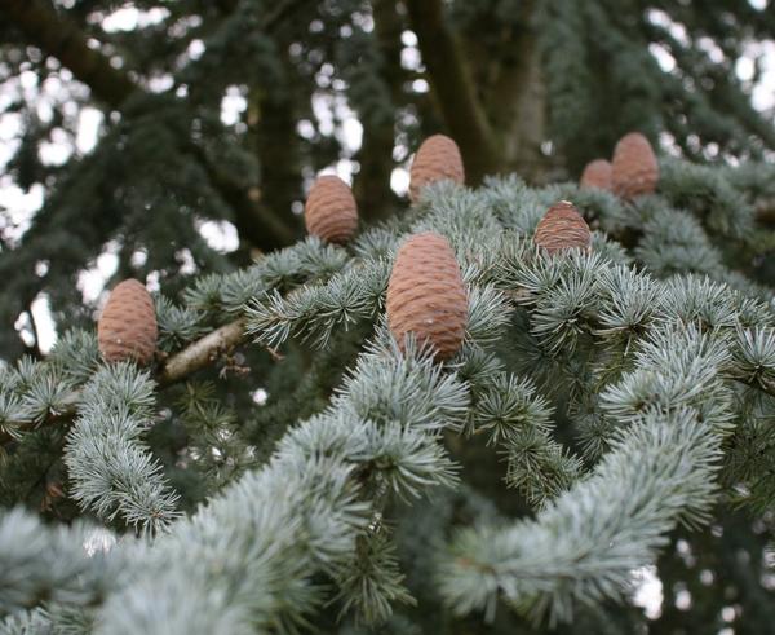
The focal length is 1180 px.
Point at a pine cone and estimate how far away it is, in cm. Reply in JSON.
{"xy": [428, 295], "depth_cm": 73.6}
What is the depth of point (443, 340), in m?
0.740
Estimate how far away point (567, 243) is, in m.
0.837
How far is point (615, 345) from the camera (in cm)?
79.1
